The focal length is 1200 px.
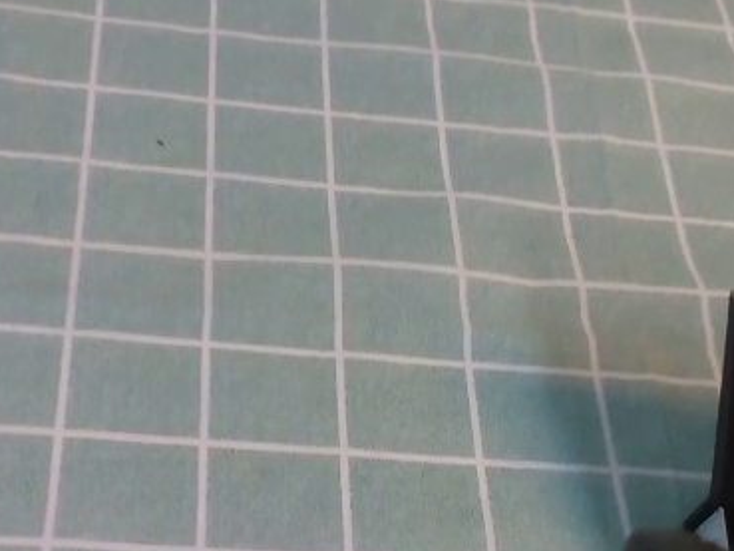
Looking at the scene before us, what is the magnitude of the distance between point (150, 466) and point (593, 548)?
14.8 centimetres

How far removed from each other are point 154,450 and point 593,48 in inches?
11.27

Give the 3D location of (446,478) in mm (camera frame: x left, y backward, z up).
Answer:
(-27, -403, -68)

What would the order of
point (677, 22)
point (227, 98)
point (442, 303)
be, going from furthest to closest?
point (677, 22), point (227, 98), point (442, 303)

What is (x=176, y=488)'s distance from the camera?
38.0 centimetres

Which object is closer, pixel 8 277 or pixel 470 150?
pixel 8 277

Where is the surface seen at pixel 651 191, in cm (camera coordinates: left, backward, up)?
(-11.5, -50.8, 3.3)

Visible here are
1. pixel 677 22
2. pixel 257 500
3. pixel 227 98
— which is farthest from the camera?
pixel 677 22

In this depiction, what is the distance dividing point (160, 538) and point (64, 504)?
0.032 m

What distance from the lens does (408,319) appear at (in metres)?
0.442

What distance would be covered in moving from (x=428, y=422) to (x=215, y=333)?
0.081m

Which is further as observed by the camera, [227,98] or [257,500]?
[227,98]

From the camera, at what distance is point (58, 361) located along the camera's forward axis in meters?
0.399

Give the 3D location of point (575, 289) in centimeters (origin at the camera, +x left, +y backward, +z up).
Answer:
(-7.9, -46.7, -0.6)

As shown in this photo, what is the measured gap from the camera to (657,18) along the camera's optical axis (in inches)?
22.76

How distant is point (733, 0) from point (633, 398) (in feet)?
0.805

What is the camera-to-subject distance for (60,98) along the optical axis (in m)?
0.472

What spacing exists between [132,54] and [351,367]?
6.64 inches

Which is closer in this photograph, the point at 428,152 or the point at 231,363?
the point at 231,363

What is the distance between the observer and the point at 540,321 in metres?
0.454

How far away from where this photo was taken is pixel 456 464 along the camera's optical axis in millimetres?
408

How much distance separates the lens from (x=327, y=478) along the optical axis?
0.394 meters

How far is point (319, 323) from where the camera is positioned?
1.417ft
